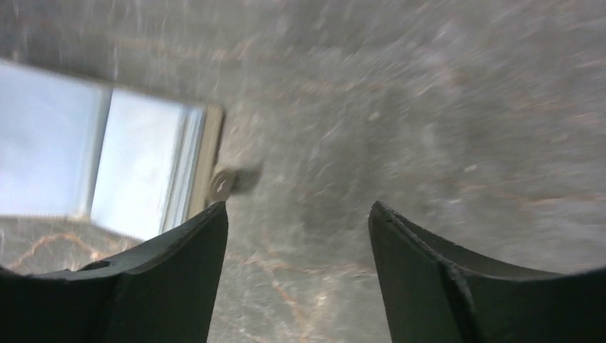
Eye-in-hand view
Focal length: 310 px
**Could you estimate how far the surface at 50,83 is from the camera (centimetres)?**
19.8

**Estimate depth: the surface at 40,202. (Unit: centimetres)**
20.9

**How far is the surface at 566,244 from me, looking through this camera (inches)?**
7.9

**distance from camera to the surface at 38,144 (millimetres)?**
201

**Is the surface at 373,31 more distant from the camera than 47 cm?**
no

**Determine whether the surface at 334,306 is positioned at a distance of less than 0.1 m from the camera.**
no

